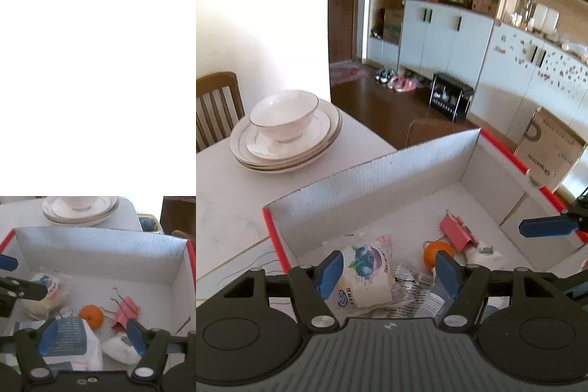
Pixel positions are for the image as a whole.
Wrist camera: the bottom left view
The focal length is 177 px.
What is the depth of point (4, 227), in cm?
48.0
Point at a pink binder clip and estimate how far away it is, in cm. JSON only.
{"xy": [126, 312], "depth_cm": 24.7}
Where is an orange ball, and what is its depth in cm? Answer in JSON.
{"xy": [92, 316], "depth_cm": 24.3}
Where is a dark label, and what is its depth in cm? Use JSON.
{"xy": [73, 340], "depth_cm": 20.4}
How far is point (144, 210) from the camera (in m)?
1.23
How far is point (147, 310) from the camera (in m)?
0.27
